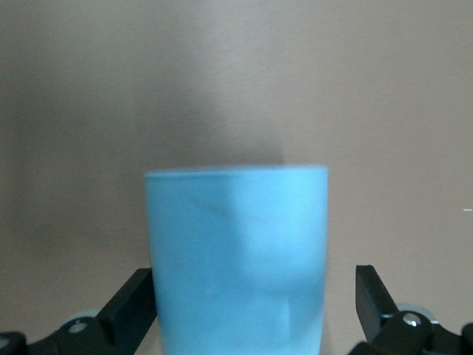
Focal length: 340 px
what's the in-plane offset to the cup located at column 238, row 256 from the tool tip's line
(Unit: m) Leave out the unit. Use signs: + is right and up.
[-0.004, 0.030]
